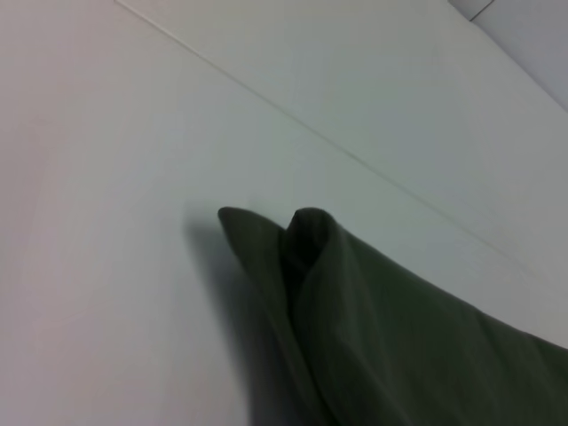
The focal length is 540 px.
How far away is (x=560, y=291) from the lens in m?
0.501

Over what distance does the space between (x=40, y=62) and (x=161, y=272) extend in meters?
0.104

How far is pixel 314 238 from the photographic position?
0.259 metres

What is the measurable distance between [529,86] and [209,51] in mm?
809

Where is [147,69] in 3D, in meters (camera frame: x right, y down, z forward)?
(-0.066, -0.075, 0.276)

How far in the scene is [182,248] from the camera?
0.226 metres

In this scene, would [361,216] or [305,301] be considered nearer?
[305,301]

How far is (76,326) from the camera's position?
178 millimetres

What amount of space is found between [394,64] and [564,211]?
0.978 ft

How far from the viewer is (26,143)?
0.668ft

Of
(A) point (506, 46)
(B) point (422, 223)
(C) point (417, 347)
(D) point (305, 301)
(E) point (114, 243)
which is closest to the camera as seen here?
(E) point (114, 243)

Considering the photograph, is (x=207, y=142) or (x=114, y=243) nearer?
(x=114, y=243)

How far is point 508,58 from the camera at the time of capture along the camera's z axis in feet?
3.179

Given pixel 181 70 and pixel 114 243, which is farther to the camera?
pixel 181 70

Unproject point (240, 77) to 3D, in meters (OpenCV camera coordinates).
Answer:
(-0.023, -0.086, 0.333)

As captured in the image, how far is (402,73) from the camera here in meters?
0.544

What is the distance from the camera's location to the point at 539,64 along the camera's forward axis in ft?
3.295

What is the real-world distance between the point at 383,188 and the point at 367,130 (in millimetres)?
58

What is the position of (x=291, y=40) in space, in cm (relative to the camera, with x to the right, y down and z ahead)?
(1.0, -13.4, 41.2)

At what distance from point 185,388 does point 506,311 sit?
0.952ft

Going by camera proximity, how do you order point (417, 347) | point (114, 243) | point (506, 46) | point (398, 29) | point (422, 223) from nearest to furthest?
point (114, 243)
point (417, 347)
point (422, 223)
point (398, 29)
point (506, 46)

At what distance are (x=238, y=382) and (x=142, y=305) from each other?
4.7 centimetres

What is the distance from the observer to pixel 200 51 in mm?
318
